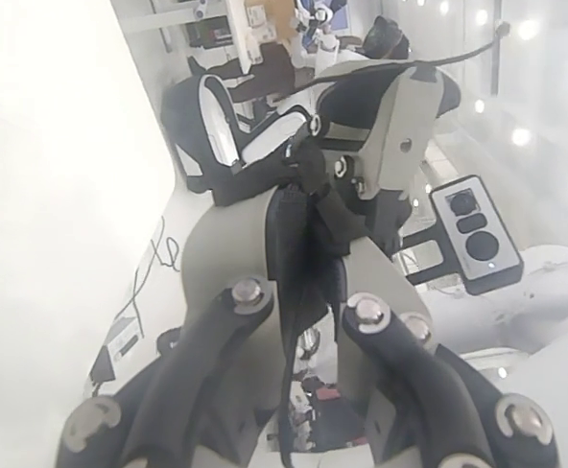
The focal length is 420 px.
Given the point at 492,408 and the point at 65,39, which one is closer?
the point at 492,408

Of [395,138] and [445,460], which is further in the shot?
[395,138]

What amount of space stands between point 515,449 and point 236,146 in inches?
104.50

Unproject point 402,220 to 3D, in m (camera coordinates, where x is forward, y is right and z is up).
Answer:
(0.185, 0.054, 0.007)

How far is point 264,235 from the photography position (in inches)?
4.33

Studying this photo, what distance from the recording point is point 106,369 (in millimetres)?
1489

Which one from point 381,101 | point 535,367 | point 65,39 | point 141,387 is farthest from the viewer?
point 65,39

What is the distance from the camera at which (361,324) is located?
0.09 meters

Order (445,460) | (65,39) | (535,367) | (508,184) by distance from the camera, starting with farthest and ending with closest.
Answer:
1. (508,184)
2. (65,39)
3. (535,367)
4. (445,460)

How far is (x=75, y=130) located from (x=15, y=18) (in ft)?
0.40

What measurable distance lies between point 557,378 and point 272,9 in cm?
227.0

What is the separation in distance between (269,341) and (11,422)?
362mm

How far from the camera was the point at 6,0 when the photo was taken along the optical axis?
418 mm

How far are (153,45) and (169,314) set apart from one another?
147.9 centimetres

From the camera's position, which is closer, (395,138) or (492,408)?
(492,408)

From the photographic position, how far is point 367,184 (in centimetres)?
17.2

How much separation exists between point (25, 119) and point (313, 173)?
40.5 centimetres

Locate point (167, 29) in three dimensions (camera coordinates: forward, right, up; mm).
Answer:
(2618, -703, 1280)

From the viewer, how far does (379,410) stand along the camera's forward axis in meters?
0.09

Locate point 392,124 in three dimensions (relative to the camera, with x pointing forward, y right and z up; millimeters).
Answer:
(155, 42, 42)

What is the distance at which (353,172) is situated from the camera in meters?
0.18

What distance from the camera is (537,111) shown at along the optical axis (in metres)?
4.91

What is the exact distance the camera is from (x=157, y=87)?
238.1 cm
